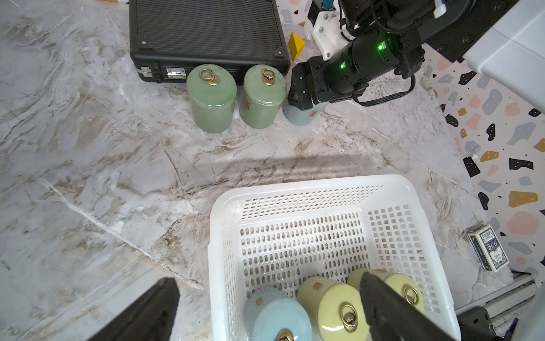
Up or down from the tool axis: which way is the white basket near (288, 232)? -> Down.
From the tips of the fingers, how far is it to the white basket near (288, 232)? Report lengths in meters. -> 0.274 meters.
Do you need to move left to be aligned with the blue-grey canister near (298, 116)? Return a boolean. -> False
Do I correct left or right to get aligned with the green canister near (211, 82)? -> Left.
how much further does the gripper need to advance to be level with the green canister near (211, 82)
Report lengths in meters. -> 0.270 meters.
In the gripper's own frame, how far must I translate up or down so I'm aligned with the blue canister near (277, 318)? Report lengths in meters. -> 0.164 meters down.
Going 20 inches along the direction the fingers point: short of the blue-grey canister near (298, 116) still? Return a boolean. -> False
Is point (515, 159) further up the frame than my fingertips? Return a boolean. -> True.
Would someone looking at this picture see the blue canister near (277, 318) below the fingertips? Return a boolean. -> True.
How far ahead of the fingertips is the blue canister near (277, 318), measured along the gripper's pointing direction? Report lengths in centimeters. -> 7.4 centimeters.
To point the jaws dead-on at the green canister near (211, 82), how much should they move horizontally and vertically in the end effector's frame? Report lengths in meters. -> 0.092 meters left, 0.077 meters up.
